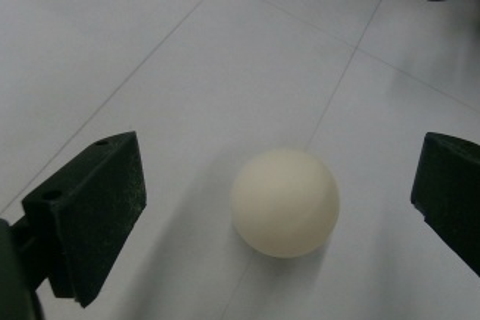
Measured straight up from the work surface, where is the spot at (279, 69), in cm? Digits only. 0.0
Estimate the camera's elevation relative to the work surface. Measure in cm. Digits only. 12.9
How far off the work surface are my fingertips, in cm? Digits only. 3.5
